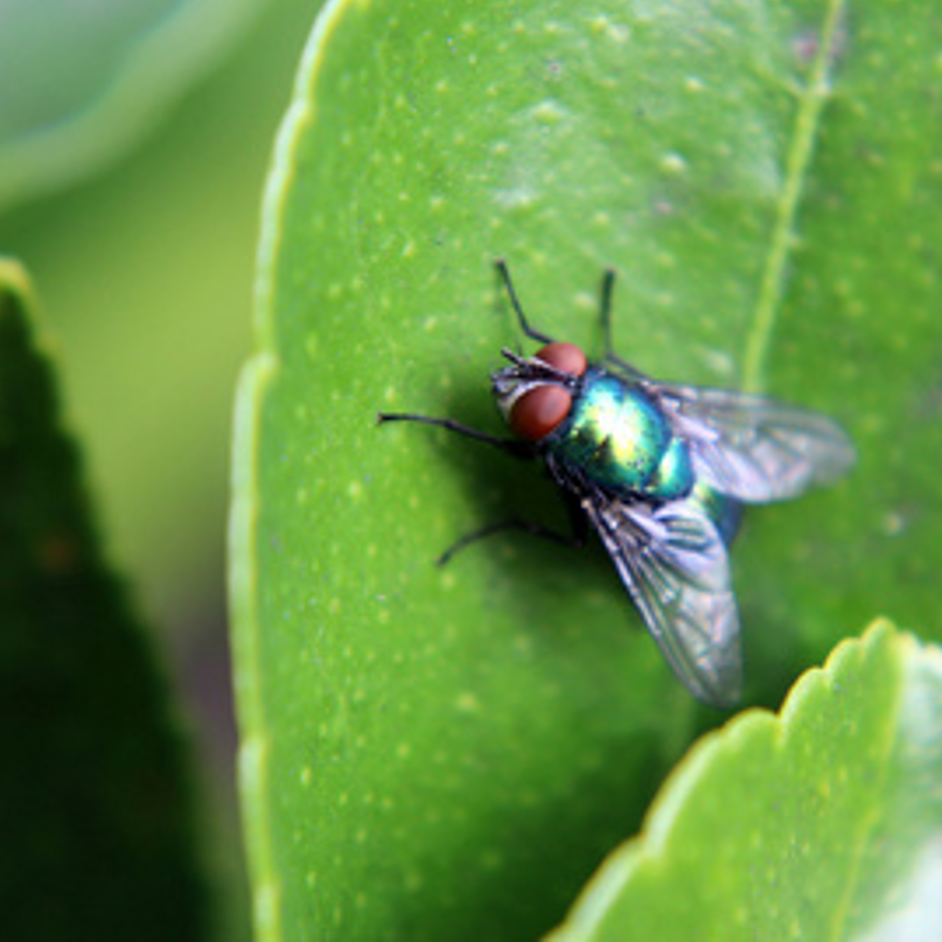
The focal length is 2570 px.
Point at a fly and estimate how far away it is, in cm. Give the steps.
Location: (653, 481)
Opposite edges: (499, 267), (740, 646)
Apparent size = √((740 - 499)² + (646 - 267)²) = 449 px
Real size ≈ 1.3 cm
Depth = focal length × real size / apparent size = 2570 × 1.3 / 449 = 7.4 cm
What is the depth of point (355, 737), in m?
0.056
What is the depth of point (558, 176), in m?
0.059
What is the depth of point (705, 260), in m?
0.062
